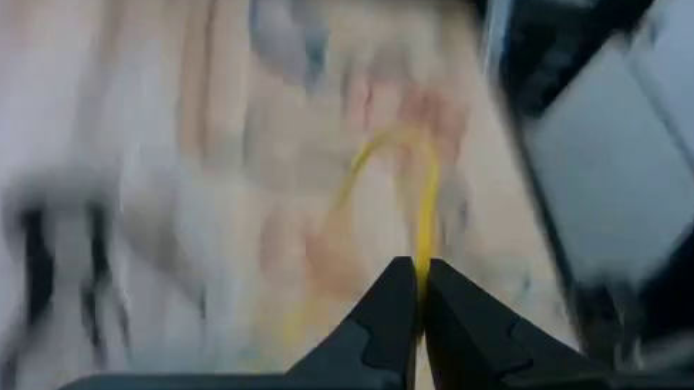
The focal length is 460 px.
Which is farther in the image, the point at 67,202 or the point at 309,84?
the point at 309,84

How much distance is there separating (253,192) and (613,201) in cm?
163.8

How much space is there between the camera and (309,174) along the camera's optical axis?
39.2 cm

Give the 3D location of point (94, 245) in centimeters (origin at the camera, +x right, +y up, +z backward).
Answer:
(-16.6, -3.4, -31.5)

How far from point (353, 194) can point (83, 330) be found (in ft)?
0.697

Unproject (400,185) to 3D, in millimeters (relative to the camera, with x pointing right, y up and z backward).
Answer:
(48, 8, -409)

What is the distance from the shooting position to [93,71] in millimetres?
394

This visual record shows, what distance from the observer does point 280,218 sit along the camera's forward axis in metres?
0.363

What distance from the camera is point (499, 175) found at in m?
0.445

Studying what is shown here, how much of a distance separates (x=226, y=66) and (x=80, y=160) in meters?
0.152

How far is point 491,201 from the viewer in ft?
1.392

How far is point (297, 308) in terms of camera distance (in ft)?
1.077

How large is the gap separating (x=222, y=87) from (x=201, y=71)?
25 millimetres

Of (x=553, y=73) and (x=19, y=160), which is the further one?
(x=553, y=73)

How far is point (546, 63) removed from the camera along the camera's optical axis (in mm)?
671

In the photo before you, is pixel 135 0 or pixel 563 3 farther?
pixel 563 3

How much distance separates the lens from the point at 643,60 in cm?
221.9
